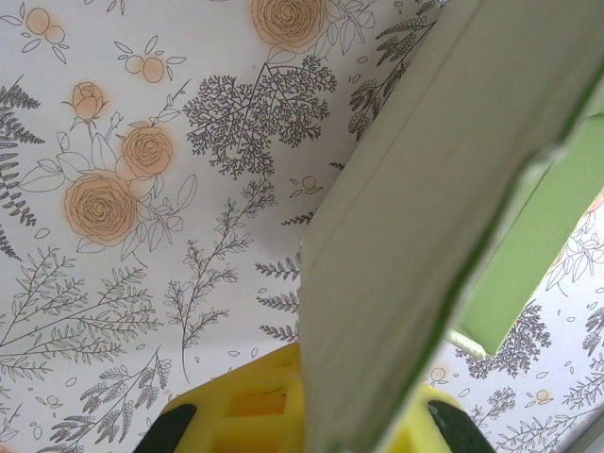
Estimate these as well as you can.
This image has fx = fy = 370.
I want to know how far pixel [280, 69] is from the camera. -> 19.8 cm
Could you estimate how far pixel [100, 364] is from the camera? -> 21.7 cm
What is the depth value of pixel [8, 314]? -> 21.0 cm
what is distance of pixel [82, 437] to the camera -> 22.3 cm
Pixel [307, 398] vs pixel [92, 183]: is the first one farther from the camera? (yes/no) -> No
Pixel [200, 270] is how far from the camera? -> 21.2 cm
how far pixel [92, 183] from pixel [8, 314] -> 9.2 cm
